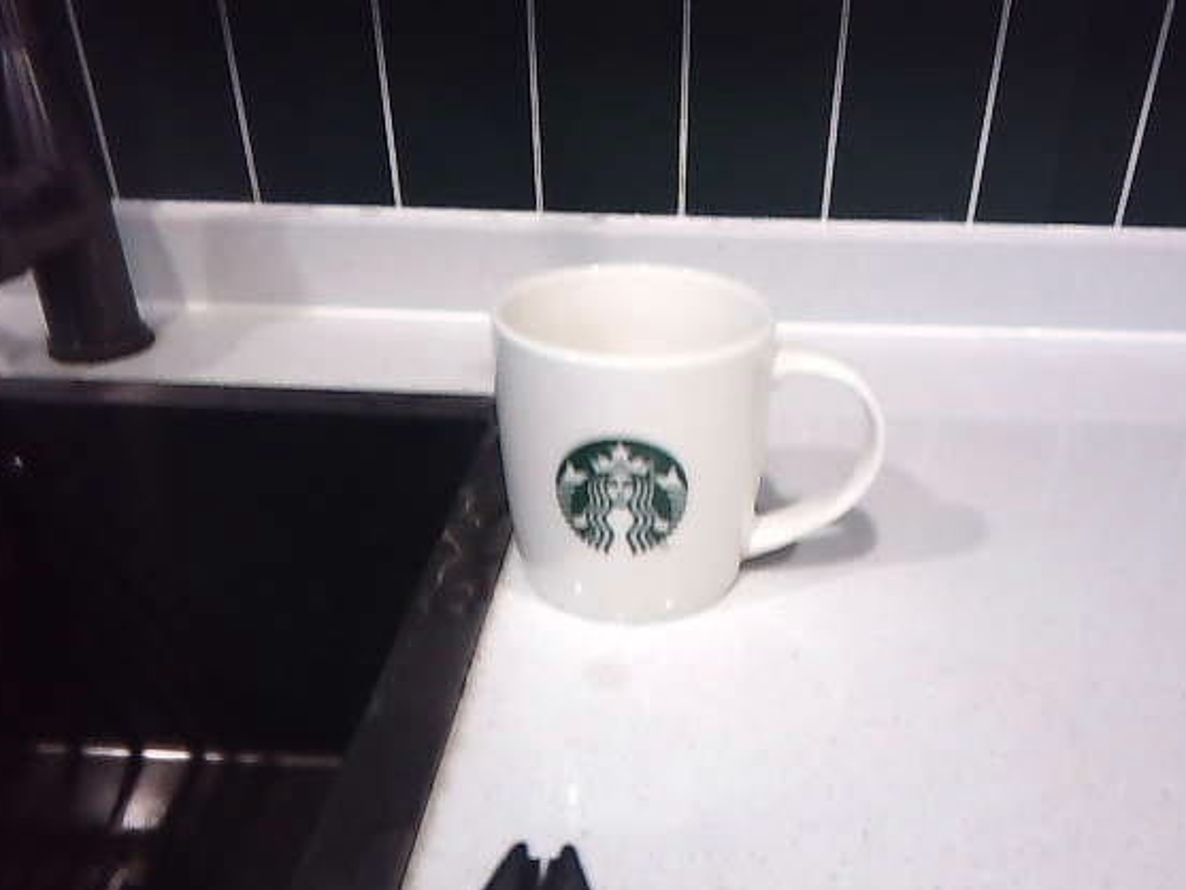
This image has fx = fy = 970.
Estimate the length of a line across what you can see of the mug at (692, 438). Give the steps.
Actual size ≈ 11.2 cm
Edges: (672, 268), (712, 606)
Apparent size = √((712 − 672)² + (606 − 268)²) = 340 px
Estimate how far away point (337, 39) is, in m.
0.49
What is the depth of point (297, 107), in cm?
50.4
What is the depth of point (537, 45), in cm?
48.3
